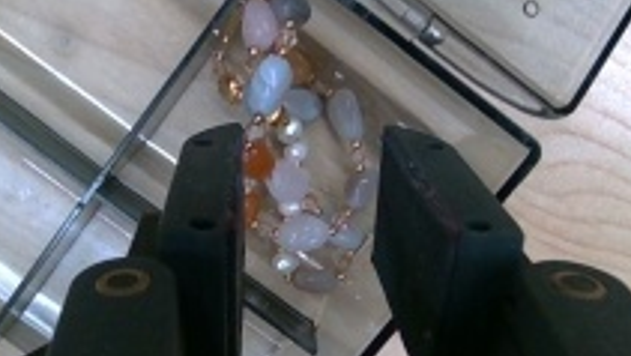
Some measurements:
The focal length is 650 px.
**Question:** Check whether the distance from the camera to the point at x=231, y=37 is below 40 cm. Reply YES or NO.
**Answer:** YES

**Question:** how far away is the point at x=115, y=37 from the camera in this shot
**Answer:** Around 15.3 cm

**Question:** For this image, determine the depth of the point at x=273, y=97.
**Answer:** Around 14.8 cm

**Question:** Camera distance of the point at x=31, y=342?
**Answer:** Around 16.6 cm

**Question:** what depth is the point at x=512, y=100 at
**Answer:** Around 16.2 cm

